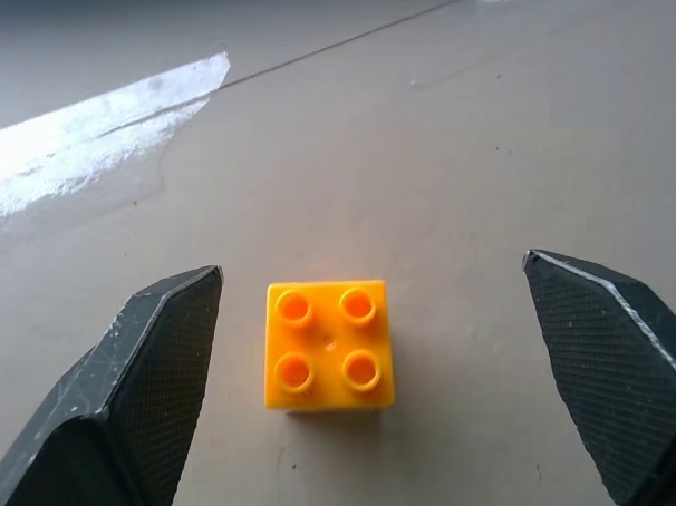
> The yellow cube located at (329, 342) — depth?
~4.5 inches.
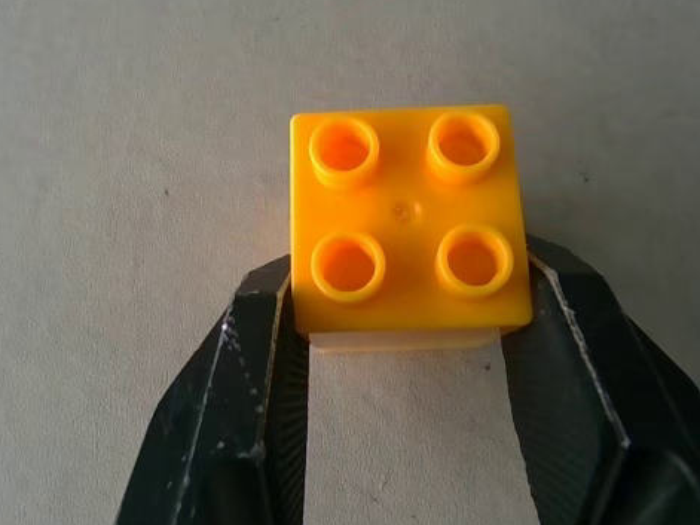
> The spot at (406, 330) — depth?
~3.1 inches.
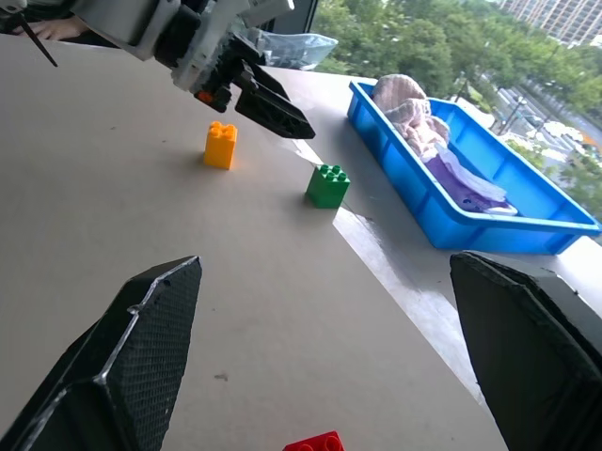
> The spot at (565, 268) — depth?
~19.7 inches.
